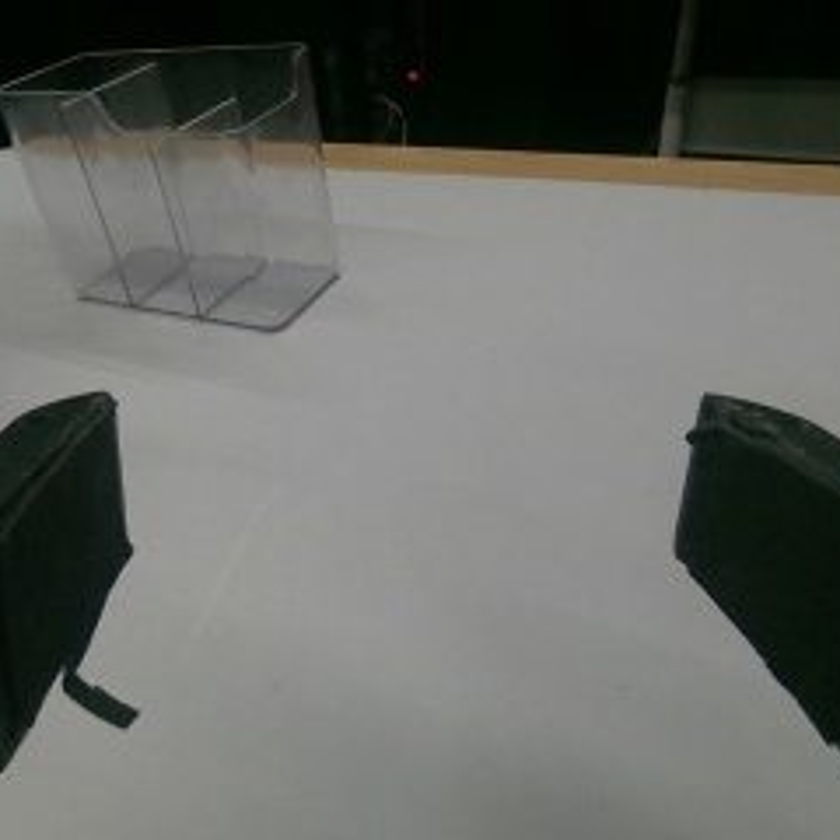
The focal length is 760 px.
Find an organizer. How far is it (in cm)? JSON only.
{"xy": [166, 134], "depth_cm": 28.4}
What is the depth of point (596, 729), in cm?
16.9
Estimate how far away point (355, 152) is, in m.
0.552
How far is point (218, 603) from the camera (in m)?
0.213
